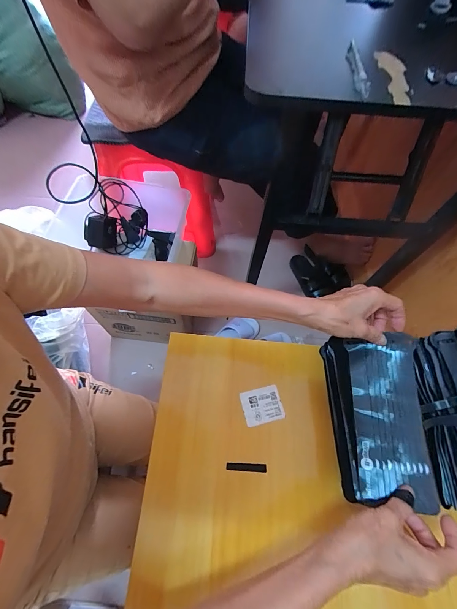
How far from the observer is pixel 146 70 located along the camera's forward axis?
0.533 m

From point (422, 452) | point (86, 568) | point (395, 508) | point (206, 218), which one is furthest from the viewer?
point (206, 218)

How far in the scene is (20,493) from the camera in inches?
8.94

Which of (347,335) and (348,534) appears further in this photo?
(347,335)

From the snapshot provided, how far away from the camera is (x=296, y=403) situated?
42.9 cm

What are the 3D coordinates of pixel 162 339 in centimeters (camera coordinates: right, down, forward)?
(-22.5, 11.8, 91.7)

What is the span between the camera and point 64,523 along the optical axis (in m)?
0.372

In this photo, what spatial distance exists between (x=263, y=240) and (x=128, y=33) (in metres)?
0.460

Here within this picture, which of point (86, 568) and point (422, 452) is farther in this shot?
point (86, 568)

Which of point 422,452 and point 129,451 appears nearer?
point 422,452

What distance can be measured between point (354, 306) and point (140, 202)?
2.036ft

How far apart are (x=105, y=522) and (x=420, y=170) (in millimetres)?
777

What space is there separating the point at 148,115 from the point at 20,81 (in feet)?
4.431

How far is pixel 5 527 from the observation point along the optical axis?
0.206 metres

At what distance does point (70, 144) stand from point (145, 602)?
6.256ft

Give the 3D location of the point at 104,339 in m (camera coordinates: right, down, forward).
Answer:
(-0.437, 0.123, 0.948)

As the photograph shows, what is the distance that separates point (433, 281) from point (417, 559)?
0.640 meters

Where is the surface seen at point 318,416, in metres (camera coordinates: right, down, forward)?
(0.135, 0.169, 0.419)

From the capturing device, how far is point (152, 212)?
0.740m

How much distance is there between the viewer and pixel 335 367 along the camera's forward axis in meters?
0.398

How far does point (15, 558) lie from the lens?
21.3 cm

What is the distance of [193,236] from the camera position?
3.353 ft

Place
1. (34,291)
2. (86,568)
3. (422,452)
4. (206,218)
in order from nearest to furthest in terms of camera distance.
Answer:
(34,291) → (422,452) → (86,568) → (206,218)
